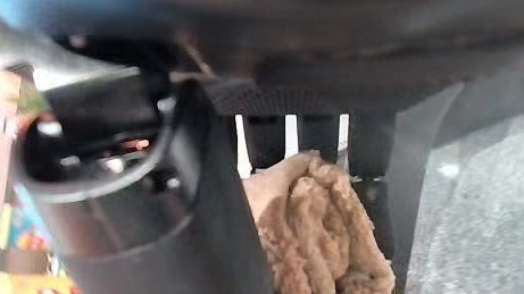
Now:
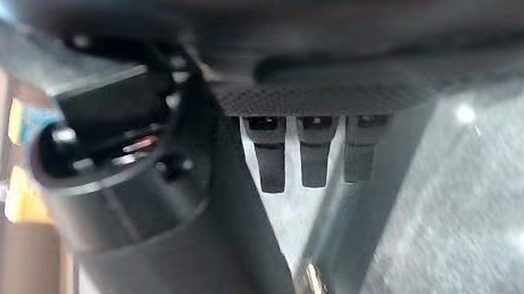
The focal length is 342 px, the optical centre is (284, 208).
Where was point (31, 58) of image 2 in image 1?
moved
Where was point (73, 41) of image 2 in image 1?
on the gripper
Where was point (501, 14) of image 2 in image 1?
on the gripper
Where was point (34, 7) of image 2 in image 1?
on the gripper
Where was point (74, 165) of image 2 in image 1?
on the gripper
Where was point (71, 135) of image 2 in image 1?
on the gripper
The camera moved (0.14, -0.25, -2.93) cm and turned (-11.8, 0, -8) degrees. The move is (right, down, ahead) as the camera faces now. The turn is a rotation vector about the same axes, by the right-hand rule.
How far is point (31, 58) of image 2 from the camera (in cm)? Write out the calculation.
Same point in image 1: it moved, so can't triangulate
Estimated depth ≈ 6.0 cm
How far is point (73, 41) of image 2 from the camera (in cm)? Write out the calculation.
Same point in image 1: it moves with the camera, so can't triangulate
Estimated depth ≈ 6.2 cm
